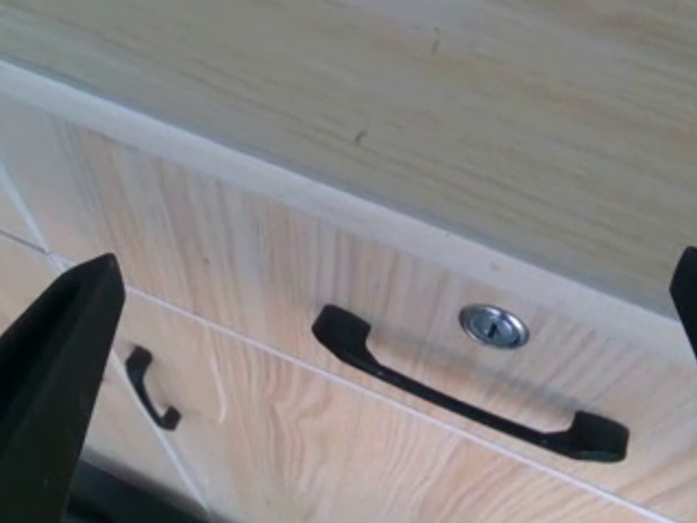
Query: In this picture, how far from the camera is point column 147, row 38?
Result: Seen from the camera, point column 147, row 38 lies at a depth of 0.277 m.
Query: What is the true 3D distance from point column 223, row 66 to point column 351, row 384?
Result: Point column 223, row 66 and point column 351, row 384 are 0.174 m apart.
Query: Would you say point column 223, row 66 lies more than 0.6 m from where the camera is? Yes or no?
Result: no
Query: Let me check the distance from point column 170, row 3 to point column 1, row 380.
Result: The real-world distance between point column 170, row 3 and point column 1, row 380 is approximately 0.234 m.
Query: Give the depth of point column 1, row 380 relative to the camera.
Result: Point column 1, row 380 is at a depth of 0.089 m.
